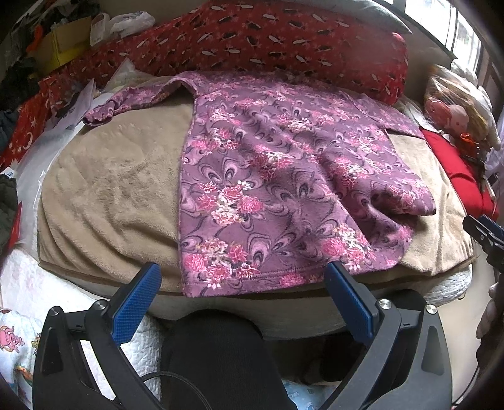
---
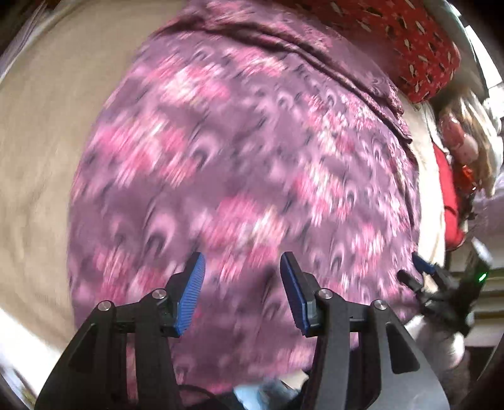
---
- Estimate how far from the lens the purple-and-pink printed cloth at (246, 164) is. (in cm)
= 13.8
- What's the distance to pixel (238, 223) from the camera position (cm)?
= 13.0
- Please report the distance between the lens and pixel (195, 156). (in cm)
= 12.8
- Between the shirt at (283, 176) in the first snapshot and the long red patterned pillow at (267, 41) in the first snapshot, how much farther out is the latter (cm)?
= 21.5
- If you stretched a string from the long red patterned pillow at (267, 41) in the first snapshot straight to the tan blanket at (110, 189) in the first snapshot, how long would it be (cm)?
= 59.6
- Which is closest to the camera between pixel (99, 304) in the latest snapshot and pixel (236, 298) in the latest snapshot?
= pixel (99, 304) in the latest snapshot
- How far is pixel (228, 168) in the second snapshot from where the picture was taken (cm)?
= 13.4
